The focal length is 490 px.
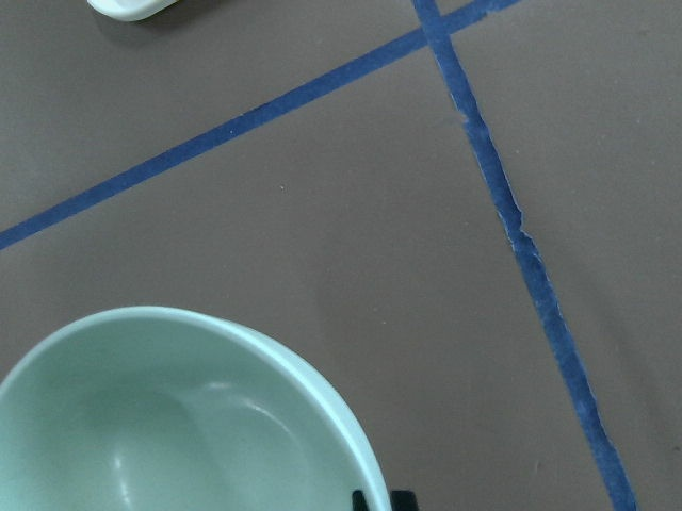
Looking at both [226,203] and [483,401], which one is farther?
[226,203]

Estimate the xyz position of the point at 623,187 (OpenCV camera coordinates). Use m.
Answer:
(0.122, -0.029, 0.214)

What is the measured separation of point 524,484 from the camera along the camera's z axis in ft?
0.72

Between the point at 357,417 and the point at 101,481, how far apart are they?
0.377 ft

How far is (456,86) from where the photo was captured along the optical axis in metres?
0.23

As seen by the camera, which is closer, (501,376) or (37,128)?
(501,376)

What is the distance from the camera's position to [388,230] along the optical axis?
0.24 m

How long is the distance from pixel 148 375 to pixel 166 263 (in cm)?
8.2

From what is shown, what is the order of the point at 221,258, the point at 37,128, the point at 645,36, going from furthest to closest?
the point at 37,128 → the point at 221,258 → the point at 645,36

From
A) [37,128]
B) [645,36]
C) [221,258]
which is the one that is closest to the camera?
[645,36]

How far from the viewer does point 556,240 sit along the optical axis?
0.22 m

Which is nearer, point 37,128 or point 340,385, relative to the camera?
point 340,385

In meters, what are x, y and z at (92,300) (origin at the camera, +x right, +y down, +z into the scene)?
(-0.143, 0.027, 0.282)

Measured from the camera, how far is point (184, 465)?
0.696 ft

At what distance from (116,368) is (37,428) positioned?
0.127ft

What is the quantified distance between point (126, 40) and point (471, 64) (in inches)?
7.60

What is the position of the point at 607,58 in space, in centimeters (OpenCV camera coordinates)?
(11.7, -8.7, 21.7)

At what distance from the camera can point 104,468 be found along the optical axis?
0.21 meters

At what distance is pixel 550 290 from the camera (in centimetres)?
22.0

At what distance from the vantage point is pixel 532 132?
0.22 metres

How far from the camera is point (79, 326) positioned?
7.33 inches

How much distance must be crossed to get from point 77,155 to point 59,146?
0.01m

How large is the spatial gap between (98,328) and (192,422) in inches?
2.28
